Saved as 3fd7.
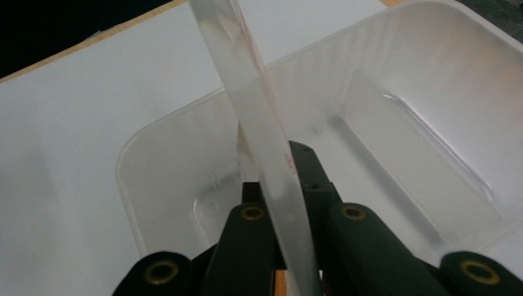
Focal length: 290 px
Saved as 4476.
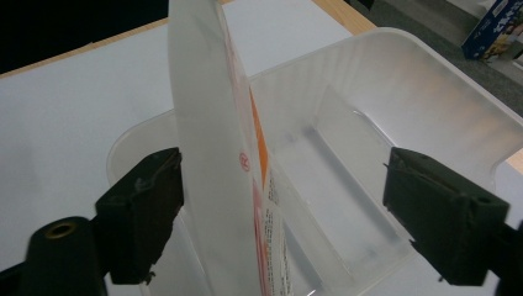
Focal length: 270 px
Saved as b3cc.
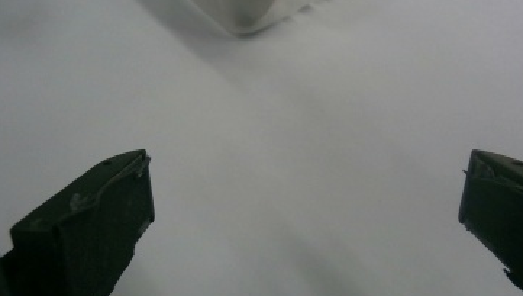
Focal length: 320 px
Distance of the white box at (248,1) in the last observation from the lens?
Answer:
22.3 cm.
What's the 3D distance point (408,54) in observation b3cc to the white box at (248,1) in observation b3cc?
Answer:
13.3 cm.
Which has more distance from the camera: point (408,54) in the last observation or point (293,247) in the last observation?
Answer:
Point (408,54) in the last observation.
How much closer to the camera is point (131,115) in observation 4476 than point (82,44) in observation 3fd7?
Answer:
5.6 cm.
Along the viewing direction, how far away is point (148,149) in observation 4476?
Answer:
17.4 cm.
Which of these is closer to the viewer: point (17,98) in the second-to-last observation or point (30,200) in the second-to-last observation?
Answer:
Point (30,200) in the second-to-last observation.
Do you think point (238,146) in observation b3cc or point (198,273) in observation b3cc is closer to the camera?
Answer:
Point (198,273) in observation b3cc.
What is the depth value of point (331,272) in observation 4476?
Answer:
20.2 cm.
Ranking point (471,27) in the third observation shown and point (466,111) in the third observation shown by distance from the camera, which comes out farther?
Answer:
Point (471,27) in the third observation shown.
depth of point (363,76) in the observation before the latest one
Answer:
24.0 cm.
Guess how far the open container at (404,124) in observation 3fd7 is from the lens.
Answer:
18.7 cm.
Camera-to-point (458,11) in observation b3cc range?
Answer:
27.7 cm.
